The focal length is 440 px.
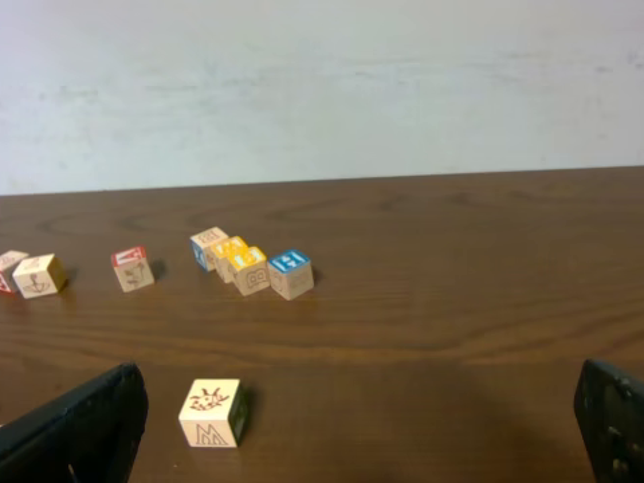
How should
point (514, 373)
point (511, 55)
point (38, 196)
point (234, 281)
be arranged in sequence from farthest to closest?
1. point (38, 196)
2. point (511, 55)
3. point (234, 281)
4. point (514, 373)

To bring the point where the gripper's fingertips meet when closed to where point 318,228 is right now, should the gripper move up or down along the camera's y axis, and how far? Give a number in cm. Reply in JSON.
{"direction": "up", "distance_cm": 4.9}

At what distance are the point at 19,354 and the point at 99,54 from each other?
1.233ft

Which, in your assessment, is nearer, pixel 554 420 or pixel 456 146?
pixel 554 420

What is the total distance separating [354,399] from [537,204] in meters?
0.344

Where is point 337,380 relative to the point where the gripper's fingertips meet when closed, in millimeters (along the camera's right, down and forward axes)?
(5, 65, 217)

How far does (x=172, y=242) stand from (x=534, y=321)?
1.272 ft

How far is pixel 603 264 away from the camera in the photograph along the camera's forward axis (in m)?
0.389

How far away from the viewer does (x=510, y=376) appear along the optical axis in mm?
296

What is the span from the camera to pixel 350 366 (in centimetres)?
32.2

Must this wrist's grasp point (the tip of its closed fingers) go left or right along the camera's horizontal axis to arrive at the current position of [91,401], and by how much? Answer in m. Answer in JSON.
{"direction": "left", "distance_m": 0.049}

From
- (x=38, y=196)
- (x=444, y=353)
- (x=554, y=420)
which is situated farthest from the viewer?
(x=38, y=196)

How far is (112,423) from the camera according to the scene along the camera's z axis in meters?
0.089

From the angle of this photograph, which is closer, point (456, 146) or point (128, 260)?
point (128, 260)

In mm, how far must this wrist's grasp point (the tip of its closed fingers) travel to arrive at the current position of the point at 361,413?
207

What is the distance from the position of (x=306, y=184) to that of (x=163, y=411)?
0.375 meters

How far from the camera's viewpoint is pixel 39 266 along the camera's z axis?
432 mm

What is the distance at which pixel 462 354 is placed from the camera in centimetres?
31.7

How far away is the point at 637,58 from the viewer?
481mm

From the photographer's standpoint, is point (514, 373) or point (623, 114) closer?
point (514, 373)

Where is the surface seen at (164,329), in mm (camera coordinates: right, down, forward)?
(-134, 75, 382)

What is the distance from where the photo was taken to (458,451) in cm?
25.5

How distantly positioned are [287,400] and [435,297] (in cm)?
15.7

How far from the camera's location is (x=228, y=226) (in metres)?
0.529

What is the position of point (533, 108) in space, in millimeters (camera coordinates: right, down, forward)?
(264, -167, 524)

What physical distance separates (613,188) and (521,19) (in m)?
0.233

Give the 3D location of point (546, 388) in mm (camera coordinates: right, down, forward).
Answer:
(152, 99, 283)
